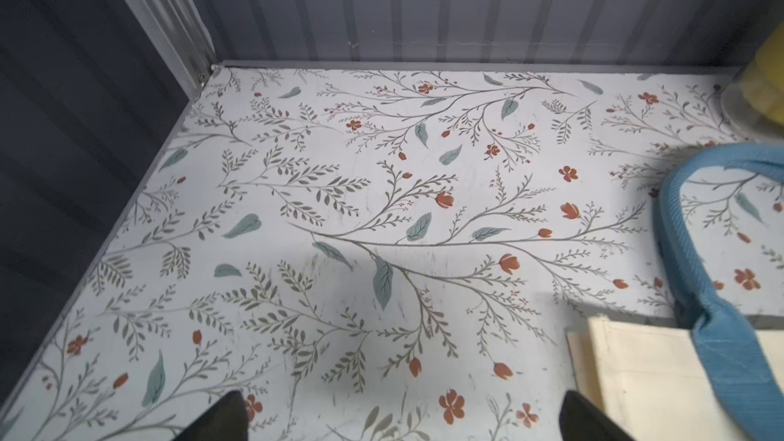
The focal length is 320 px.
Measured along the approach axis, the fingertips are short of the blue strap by 61 mm.
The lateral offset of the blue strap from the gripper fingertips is 206 mm to the right.
